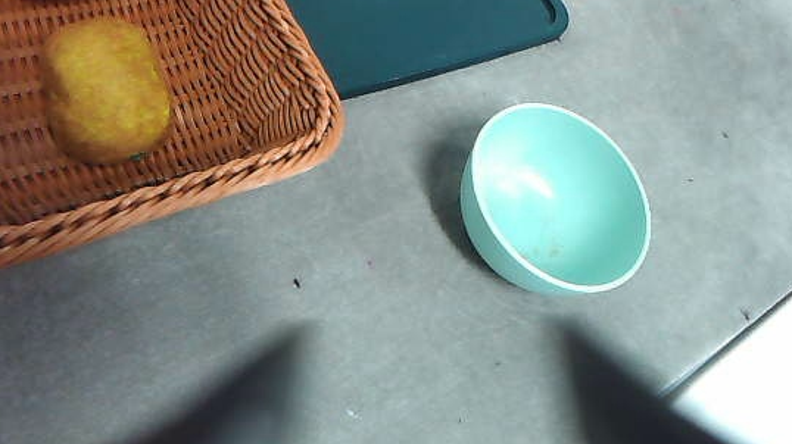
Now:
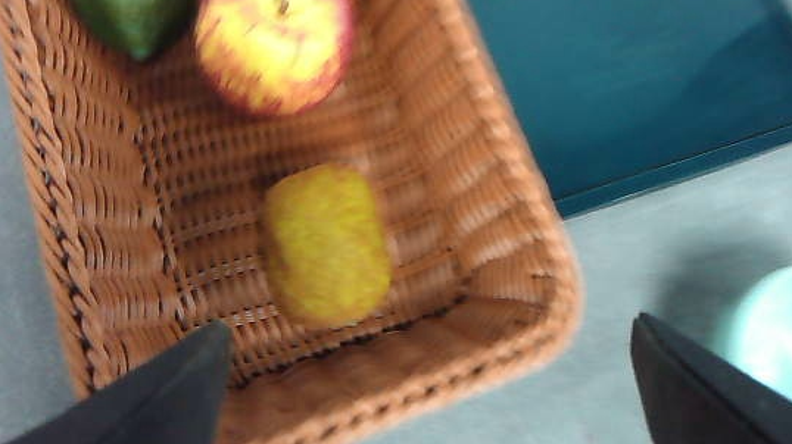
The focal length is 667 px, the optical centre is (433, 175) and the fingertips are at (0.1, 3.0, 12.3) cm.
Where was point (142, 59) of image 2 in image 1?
out of view
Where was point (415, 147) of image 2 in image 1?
[195, 32]
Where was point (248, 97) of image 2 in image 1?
out of view
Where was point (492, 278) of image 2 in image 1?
[269, 126]
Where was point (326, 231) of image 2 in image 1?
[104, 63]
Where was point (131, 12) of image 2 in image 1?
out of view
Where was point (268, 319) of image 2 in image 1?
[57, 170]
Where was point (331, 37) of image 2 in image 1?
out of view
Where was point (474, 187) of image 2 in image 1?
[249, 50]
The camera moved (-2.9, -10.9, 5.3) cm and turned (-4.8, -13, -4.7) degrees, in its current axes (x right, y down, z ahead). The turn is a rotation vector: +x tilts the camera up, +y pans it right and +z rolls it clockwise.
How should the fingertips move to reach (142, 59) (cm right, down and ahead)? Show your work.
Same point in image 1: out of view, so can't triangulate
Depth by eye ≈ 30.8 cm
Right of the camera = (x − centre x) × depth / focal length = (142 − 433) × 30.8 / 667 = -13.4 cm
Down from the camera = (y − centre y) × depth / focal length = (59 − 175) × 30.8 / 667 = -5.4 cm
From the fingertips = (right, down, depth) − fingertips = (-13.4, -5.4, 30.8) − (0.1, 3.0, 12.3) = (-13.5, -8.4, 18.5) cm
Between the fingers? no
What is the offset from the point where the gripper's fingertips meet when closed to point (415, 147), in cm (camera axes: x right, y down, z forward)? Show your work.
Same point in image 1: (195, 32)
Lens distortion: small
With the camera's turn undone = (195, 32) rotated by (4.8, 13, 4.7) degrees = (366, -31)
Disparity in y = -31 − 147 = -178 px
Pixels from centre = -31 − 175 = -206 px
Depth = (focal length × move down − pixels from centre × move ahead) / disparity = (667 × (-10.9) − (-206) × 5.3) / (-178) = (-7270.3 − (-1091.8)) / (-178) = -6178.5 / (-178) = 34.7 cm
Right of the camera = (x − centre x) × depth / focal length = (415 − 433) × 34.7 / 667 = -0.9 cm
Down from the camera = (y − centre y) × depth / focal length = (147 − 175) × 34.7 / 667 = -1.5 cm
From the fingertips = (right, down, depth) − fingertips = (-0.9, -1.5, 34.7) − (0.1, 3.0, 12.3) = (-1.0, -4.5, 22.4) cm
Between the fingers? no
